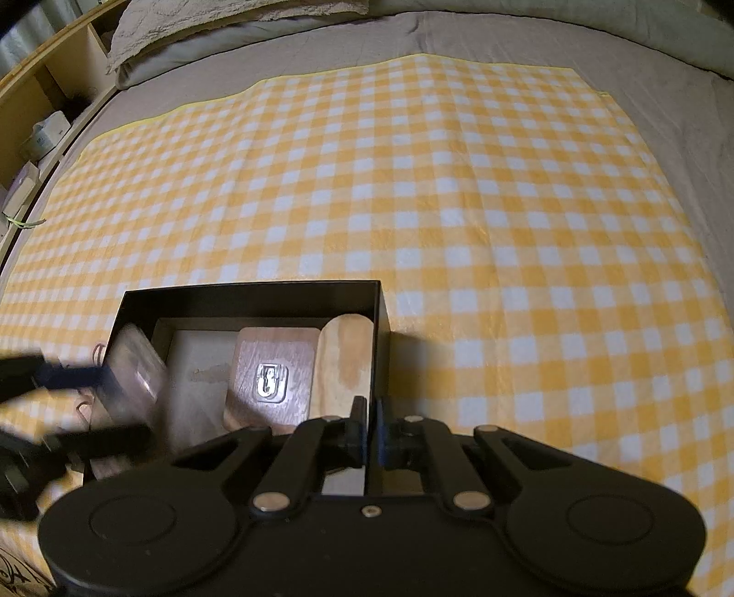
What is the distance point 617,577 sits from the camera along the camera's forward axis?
1.24 inches

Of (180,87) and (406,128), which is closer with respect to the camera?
(406,128)

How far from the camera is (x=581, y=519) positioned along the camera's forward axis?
47 mm

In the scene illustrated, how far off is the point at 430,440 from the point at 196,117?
1.959 feet

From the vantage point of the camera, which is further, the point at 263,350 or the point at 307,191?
the point at 307,191

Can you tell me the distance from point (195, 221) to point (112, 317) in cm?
14.3

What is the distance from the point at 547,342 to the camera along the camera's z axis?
22.6 cm

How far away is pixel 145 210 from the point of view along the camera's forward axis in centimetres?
35.8

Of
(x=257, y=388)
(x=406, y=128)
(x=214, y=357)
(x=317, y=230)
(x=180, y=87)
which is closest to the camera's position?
(x=257, y=388)

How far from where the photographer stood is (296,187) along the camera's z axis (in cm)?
32.1

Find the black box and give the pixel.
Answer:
[381, 321]

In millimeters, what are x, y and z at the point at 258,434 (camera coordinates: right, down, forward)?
(-32, 28, 86)

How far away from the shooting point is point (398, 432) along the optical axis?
100 mm

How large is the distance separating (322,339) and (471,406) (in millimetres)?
107

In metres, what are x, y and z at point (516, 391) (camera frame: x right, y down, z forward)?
(0.093, 0.042, 0.218)

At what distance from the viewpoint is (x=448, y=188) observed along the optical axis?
0.955 ft

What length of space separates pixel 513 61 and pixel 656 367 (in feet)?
1.587

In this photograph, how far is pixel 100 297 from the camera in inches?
12.21
